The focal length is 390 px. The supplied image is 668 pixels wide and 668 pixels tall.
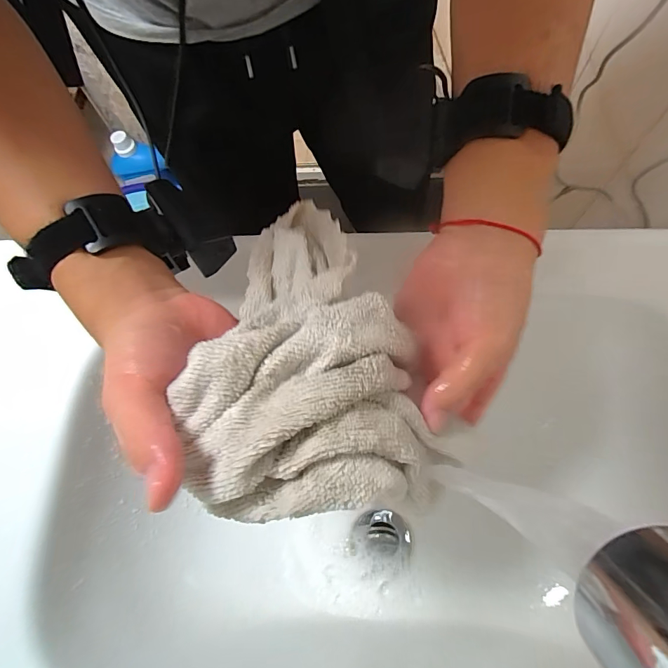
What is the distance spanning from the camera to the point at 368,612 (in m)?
0.37

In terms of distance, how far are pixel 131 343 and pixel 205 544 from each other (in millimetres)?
265

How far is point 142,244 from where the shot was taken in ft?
0.79

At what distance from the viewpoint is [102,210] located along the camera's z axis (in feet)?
0.72

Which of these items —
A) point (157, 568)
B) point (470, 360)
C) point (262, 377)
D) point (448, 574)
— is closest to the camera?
point (262, 377)

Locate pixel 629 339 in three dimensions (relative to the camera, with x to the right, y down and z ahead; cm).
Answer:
(27.2, 0.5, 36.3)

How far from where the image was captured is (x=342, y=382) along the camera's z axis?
0.18 meters

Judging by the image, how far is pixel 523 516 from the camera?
1.241 ft

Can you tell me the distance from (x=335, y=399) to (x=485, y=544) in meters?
0.31

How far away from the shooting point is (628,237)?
0.37m

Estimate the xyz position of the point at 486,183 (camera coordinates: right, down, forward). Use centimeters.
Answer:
(8.9, -8.7, 22.9)

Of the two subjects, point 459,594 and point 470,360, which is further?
point 459,594

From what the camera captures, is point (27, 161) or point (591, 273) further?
point (591, 273)

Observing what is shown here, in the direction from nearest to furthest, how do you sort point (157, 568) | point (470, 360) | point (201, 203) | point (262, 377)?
point (262, 377)
point (470, 360)
point (157, 568)
point (201, 203)

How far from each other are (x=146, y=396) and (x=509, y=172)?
0.22 m

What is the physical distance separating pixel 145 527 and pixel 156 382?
241mm

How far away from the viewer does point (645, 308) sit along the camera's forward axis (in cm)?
35.6

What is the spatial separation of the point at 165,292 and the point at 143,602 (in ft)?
0.89

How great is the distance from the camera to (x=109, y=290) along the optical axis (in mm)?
211

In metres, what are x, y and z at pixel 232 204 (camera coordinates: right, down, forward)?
(-0.118, -0.150, 0.459)

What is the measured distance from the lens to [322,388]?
0.568ft

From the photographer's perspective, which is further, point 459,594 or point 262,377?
point 459,594

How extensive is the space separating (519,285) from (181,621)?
1.244ft
